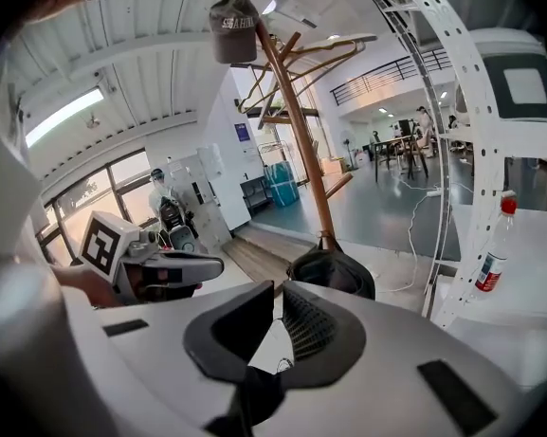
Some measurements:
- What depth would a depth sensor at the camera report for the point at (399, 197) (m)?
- About 1.48 m.
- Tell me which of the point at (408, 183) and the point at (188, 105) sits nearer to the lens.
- The point at (408, 183), I think.
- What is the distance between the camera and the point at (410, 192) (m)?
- It's 1.44 m away.
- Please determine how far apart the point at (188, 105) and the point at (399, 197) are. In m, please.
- The distance is about 4.23 m.
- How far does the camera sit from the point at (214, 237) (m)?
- The point at (214, 237) sits about 2.74 m away.
